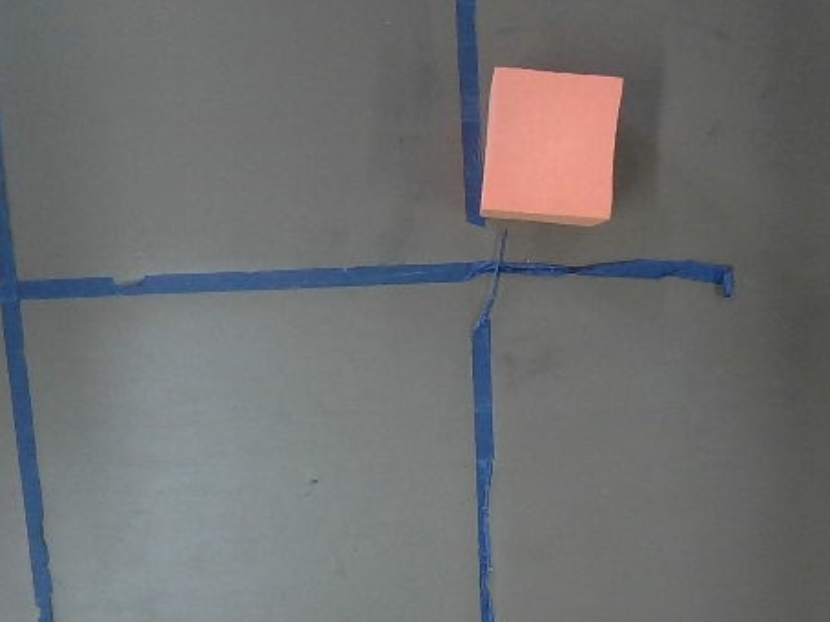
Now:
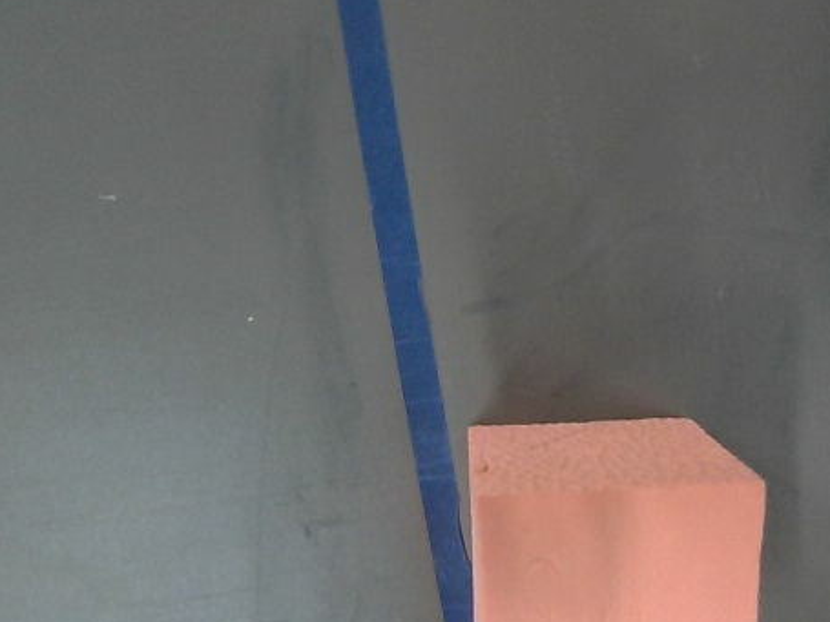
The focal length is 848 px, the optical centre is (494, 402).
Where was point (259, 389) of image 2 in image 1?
[387, 59]
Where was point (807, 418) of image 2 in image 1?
[664, 112]
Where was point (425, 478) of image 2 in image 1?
[465, 119]
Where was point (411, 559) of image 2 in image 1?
[452, 163]
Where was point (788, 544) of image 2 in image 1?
[650, 182]
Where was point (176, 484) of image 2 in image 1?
[337, 105]
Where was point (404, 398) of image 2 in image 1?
[459, 74]
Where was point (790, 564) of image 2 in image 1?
[650, 193]
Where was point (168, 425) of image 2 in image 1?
[338, 73]
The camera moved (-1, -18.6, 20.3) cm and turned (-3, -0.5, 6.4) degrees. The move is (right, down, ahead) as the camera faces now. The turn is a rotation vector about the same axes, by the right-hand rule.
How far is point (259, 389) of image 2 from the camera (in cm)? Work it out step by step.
In image 1: (387, 59)
Lens distortion: small
Corrected for the turn = (387, 59) rotated by (3, 0.5, -6.4) degrees = (351, 21)
Shift in y = 21 - 389 = -368 px
Pixels from centre = 21 - 402 = -381 px
Depth = (focal length · move down - pixels from centre · move ahead) / shift = (848 · (-18.6) - (-381) · 20.3) / (-368) = (-15772.8 - (-7734.3)) / (-368) = -8038.5 / (-368) = 21.8 cm
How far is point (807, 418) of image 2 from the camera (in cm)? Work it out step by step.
In image 1: (664, 112)
Lens distortion: small
Corrected for the turn = (664, 112) rotated by (3, 0.5, -6.4) degrees = (639, 43)
Shift in y = 43 - 418 = -375 px
Pixels from centre = 43 - 402 = -359 px
Depth = (focal length · move down - pixels from centre · move ahead) / shift = (848 · (-18.6) - (-359) · 20.3) / (-375) = (-15772.8 - (-7287.7)) / (-375) = -8485.1 / (-375) = 22.6 cm
